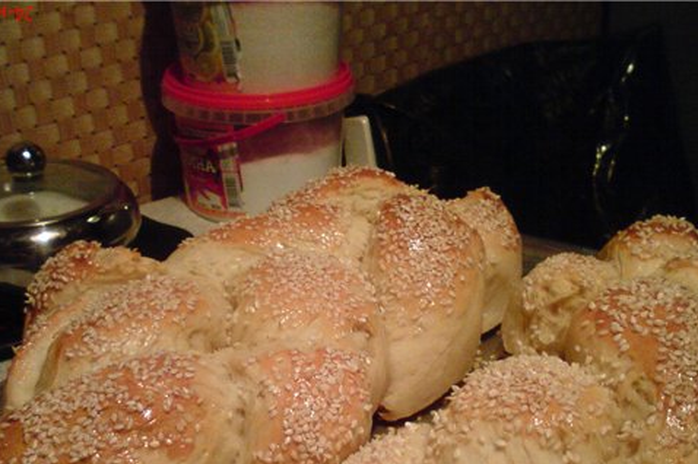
the depth at the bucket handle? No need to be exact. Answer in a sentence. -> From where the picture was taken, the bucket handle is about 82 centimeters away.
How much distance separates the camera from the plastic bucket @ (254, 142)? No need to be exact. Answer in a sentence. -> The z-distance from the camera to the plastic bucket @ (254, 142) is 83 centimeters.
How far off is the pot lid from whoever took this picture? No need to be exact. Answer in a sentence. -> Along the camera's viewing axis, the pot lid is 73 centimeters out.
For this image, determine the depth of the braided challah loaf @ (229, 378). No need to be exact. Answer in a sentence. -> Relative to the camera, the braided challah loaf @ (229, 378) sits at a depth of 59 centimeters.
What's the depth to the stainless steel pot? No need to be exact. Answer in a sentence. -> The picture puts the stainless steel pot at a depth of 72 centimeters.
Give me the depth of the spot at (695, 75). No need to be exact. Answer in a sentence. -> The distance from the camera to the spot at (695, 75) is 117 centimeters.
What distance is the spot at (438, 378) from the camera at? No need to be exact. Answer in a sentence. -> The estimated depth of the spot at (438, 378) from the camera is 64 centimeters.
